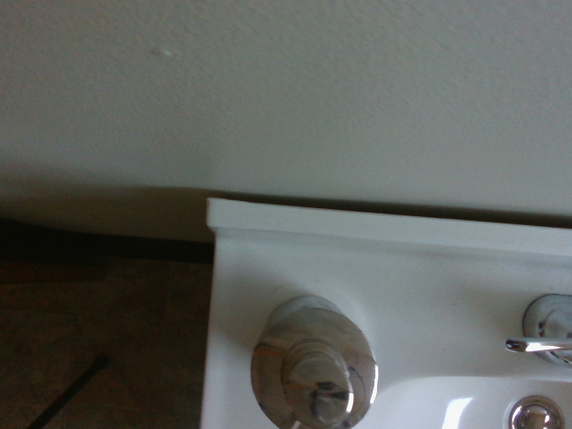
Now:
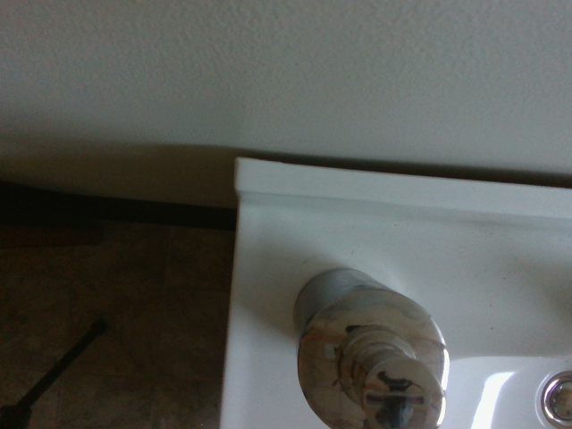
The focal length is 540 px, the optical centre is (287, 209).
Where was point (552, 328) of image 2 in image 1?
[499, 349]
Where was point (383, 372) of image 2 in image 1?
[311, 374]
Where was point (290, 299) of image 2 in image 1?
[261, 324]
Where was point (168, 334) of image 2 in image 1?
[168, 368]
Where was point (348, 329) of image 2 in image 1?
[290, 342]
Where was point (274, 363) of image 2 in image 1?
[247, 382]
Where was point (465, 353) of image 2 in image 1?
[420, 373]
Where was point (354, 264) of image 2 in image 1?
[318, 291]
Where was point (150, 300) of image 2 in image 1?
[151, 335]
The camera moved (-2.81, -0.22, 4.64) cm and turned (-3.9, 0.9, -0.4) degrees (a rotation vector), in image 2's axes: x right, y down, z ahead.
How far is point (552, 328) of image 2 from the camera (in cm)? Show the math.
In image 1: (499, 349)
Lens distortion: small
With the camera's turn undone = (499, 349) rotated by (3.9, -0.9, 0.4) degrees = (485, 311)
Parallax in x = 485 - 552 = -67 px
Pixels from centre = 485 - 287 = 198 px
Depth = (focal length · move right - pixels from centre · move ahead) / parallax = (540 · (-2.81) - 198 · 4.64) / (-67) = (-1517.4 - 918.72) / (-67) = -2436.12 / (-67) = 36.4 cm
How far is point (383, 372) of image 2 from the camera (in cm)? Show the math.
In image 1: (311, 374)
Lens distortion: small
With the camera's turn undone = (311, 374) rotated by (3.9, -0.9, 0.4) degrees = (301, 335)
Parallax in x = 301 - 383 = -82 px
Pixels from centre = 301 - 287 = 14 px
Depth = (focal length · move right - pixels from centre · move ahead) / parallax = (540 · (-2.81) - 14 · 4.64) / (-82) = (-1517.4 - 64.96) / (-82) = -1582.36 / (-82) = 19.3 cm
